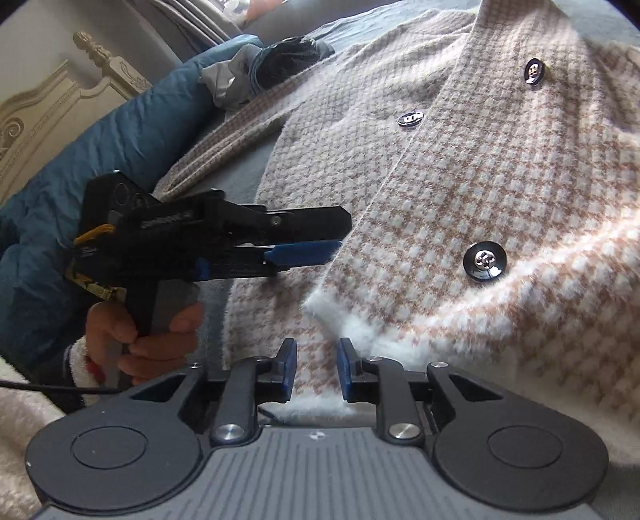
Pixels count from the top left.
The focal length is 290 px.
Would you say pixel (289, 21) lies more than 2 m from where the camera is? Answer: no
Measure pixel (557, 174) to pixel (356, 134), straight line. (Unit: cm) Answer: 20.3
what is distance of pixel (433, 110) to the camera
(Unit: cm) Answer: 22.9
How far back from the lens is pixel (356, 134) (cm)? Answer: 28.7
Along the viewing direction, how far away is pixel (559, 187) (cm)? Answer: 14.2
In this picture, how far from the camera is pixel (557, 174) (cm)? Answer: 14.6
